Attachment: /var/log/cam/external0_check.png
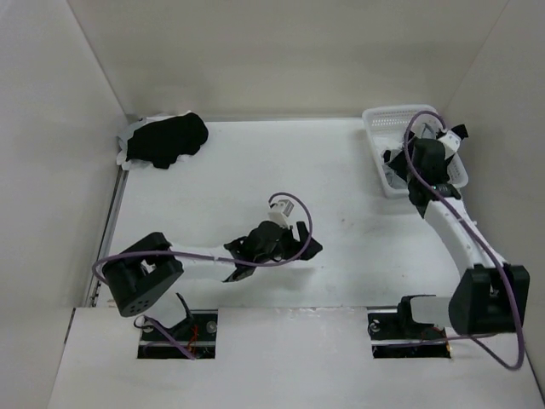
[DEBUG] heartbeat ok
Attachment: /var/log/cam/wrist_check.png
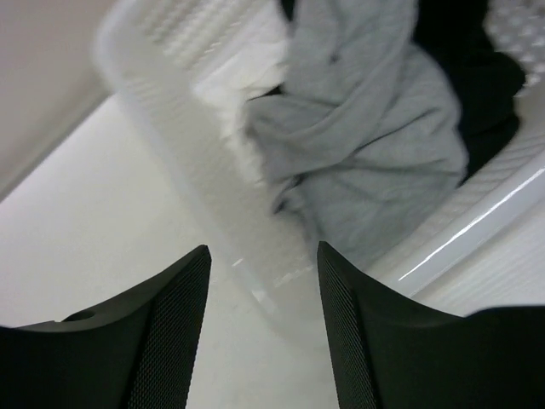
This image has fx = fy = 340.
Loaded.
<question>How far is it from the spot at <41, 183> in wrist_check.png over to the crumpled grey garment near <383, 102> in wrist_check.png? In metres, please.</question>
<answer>0.474</answer>
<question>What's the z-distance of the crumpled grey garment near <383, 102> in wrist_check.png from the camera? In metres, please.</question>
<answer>0.233</answer>
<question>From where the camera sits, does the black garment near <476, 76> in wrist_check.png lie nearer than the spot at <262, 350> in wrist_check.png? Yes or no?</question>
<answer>Yes</answer>
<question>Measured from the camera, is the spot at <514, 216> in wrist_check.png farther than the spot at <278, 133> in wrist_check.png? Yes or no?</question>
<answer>No</answer>
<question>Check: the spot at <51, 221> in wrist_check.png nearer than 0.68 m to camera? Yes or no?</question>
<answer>Yes</answer>
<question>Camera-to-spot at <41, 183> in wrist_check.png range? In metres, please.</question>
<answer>0.472</answer>
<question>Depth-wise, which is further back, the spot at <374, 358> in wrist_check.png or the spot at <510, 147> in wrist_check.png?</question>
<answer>spot at <510, 147> in wrist_check.png</answer>
